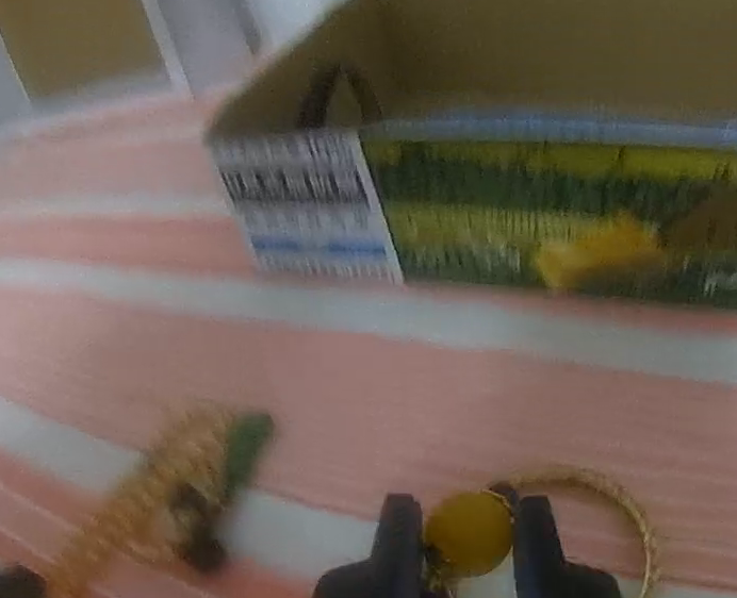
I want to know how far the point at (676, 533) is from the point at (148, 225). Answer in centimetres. 36.8 centimetres
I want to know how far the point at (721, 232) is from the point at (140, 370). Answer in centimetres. 26.3 centimetres
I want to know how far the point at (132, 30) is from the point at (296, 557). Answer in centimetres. 68.7 centimetres
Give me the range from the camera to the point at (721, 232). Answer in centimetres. 20.6 centimetres
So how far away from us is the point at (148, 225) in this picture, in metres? 0.423 metres
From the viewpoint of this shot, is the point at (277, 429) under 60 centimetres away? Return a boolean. true
